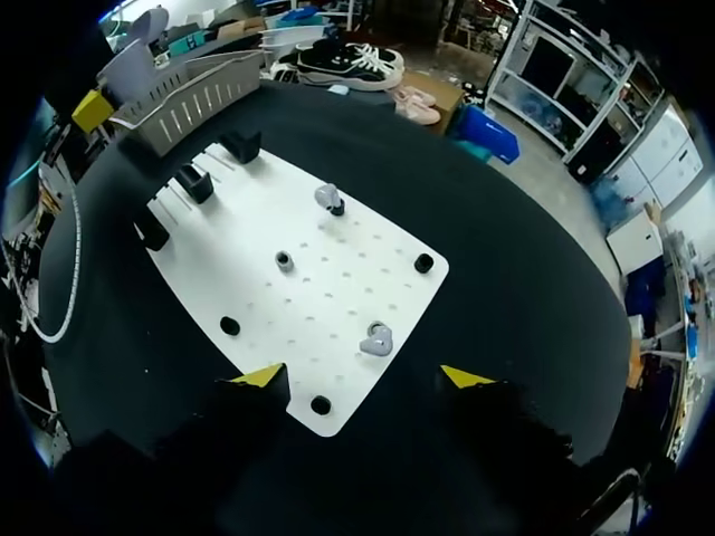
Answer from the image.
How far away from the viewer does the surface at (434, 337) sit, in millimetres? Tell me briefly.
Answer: From the lens, the surface at (434, 337) is about 164 millimetres away.
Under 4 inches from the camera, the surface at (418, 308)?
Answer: Nope.
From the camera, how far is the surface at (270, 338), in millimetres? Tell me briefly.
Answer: Relative to the camera, the surface at (270, 338) sits at a depth of 147 millimetres.
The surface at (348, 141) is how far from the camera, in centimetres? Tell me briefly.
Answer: The surface at (348, 141) sits 23.1 centimetres from the camera.
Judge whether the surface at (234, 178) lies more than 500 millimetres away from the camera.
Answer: Nope.
